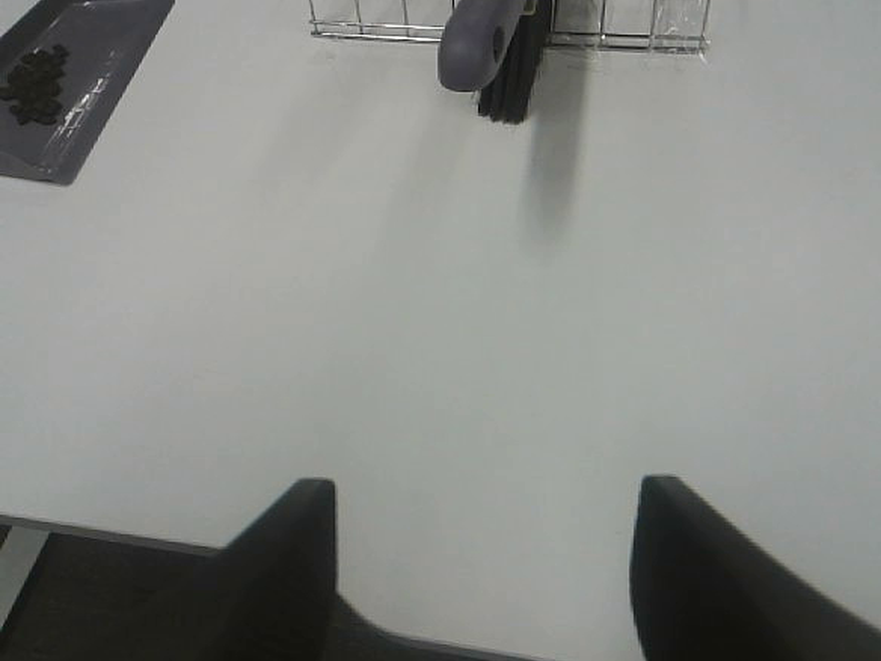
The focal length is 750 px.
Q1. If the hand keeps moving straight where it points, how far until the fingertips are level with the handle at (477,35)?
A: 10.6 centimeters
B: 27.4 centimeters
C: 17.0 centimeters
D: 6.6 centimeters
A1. B

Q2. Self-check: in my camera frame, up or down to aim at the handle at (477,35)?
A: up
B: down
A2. A

